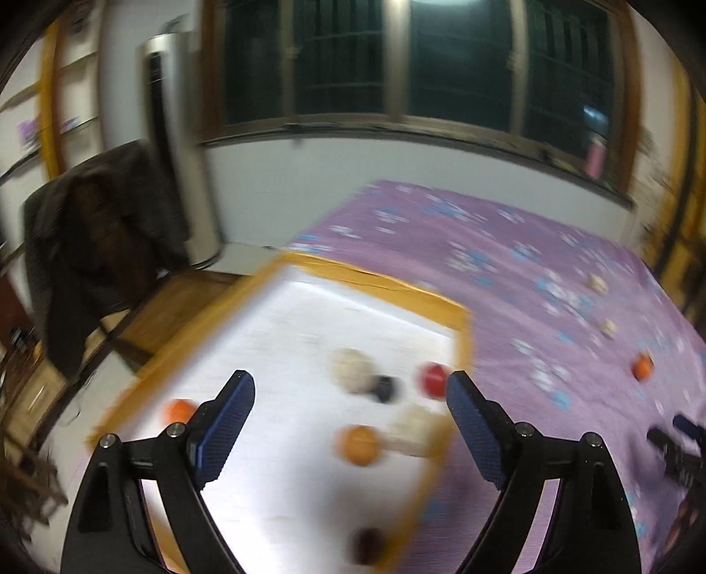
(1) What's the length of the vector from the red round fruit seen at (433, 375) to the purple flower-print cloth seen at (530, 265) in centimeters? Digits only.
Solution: 30
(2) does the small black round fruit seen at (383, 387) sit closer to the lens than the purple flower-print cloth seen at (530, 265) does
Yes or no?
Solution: Yes
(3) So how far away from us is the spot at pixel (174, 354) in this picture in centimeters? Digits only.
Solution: 19
